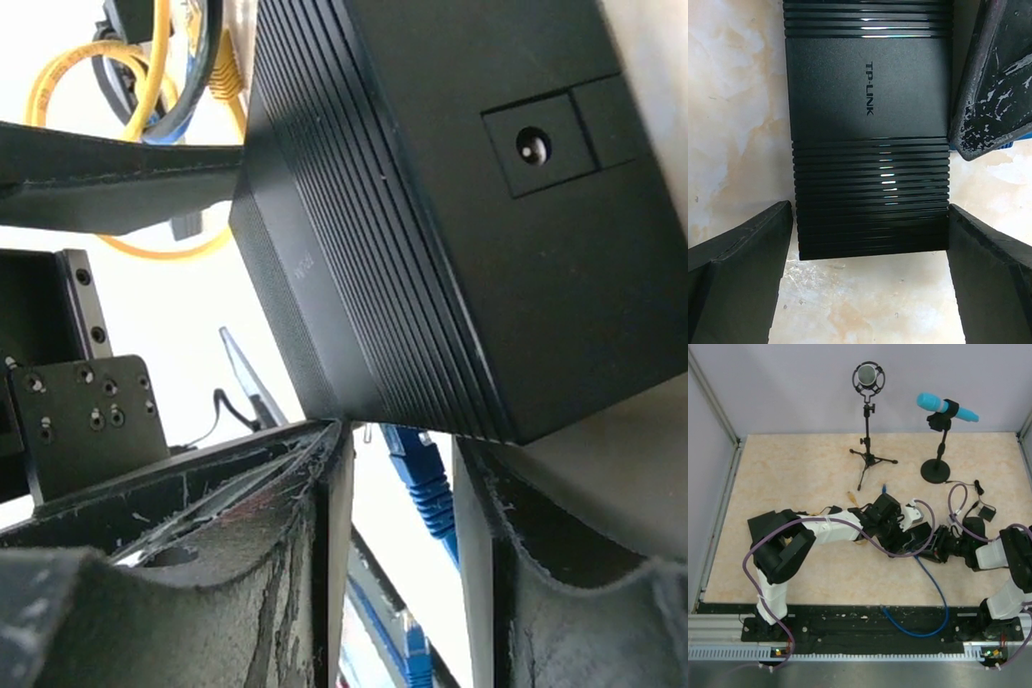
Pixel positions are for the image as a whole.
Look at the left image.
| the blue plug at column 422, row 480 left/right from fingers | right by 0.4 cm |
| the round power socket at column 529, row 145 side relative to gripper (left/right) | right |
| depth reading for the round power socket at column 529, row 145 | 6.4 cm |
| the blue plug at column 422, row 480 camera distance | 14.3 cm |
